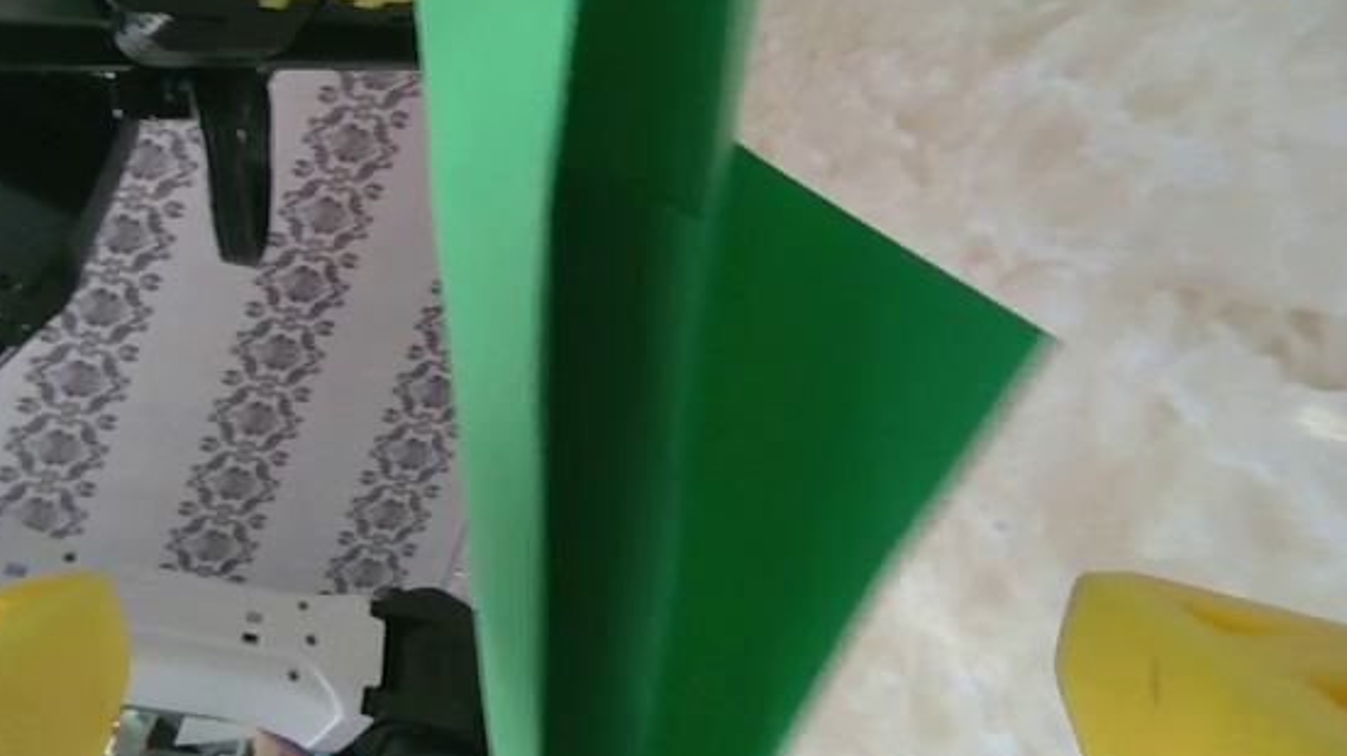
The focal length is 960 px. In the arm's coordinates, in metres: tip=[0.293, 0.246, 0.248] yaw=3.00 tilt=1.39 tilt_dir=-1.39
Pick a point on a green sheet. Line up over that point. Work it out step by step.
Green sheet: pixel (796, 342)
Spot straight below the gripper: (595, 618)
Offset right in the image: about 0.028 m
Offset up in the image: about 0.017 m
Image right, in the arm's axes = (cos(yaw), sin(yaw)) = (cos(3.00), sin(3.00)) = (-0.990, 0.141)
Image up, in the arm's axes = (-sin(yaw), cos(yaw)) = (-0.141, -0.990)
Move = offset right * image right + offset up * image up = 0.028 * (-0.990, 0.141) + 0.017 * (-0.141, -0.990) = (-0.030, -0.013) m
Goal = tip + move = (0.293, 0.246) + (-0.030, -0.013) = (0.263, 0.233) m
Distance to move = sqrt((-0.030)^2 + (-0.013)^2) = 0.033 m
Lined up already (within 0.02 m)? 0.033 >= 0.02, so no
